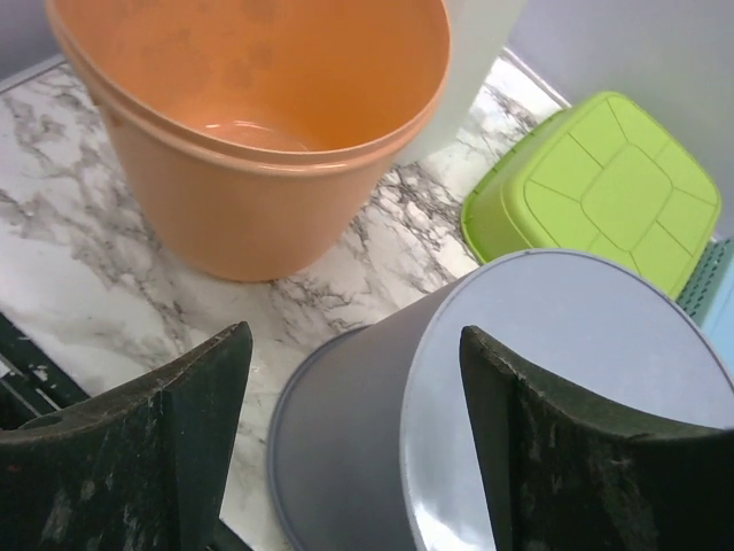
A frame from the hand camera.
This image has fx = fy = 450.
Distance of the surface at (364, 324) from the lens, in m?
0.472 metres.
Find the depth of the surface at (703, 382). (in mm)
227 millimetres.
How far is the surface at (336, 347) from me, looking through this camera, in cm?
43.7 centimetres.
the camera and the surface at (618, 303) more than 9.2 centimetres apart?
Yep.
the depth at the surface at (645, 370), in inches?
8.8 inches.
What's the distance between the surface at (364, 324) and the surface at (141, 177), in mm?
257 millimetres.
